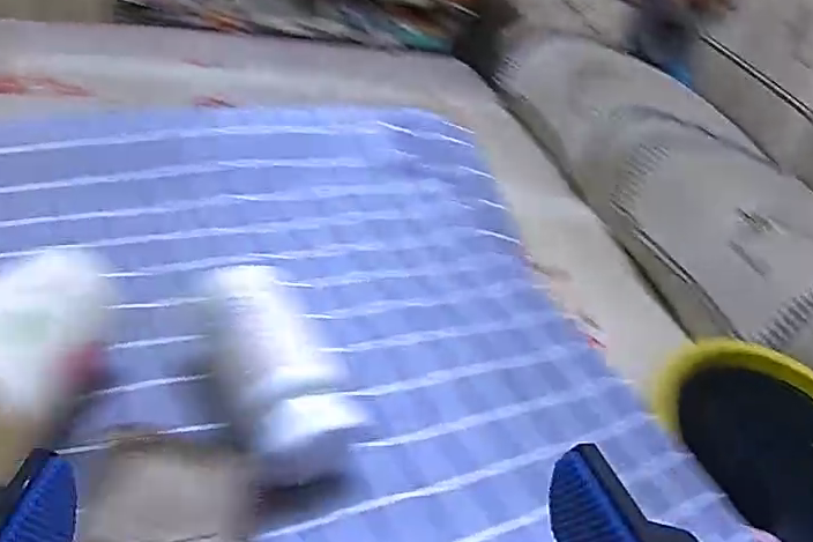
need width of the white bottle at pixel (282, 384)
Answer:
4.5cm, roughly.
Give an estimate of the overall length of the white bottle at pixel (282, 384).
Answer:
9.4cm.
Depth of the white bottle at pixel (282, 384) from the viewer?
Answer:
I'd say 26.3cm.
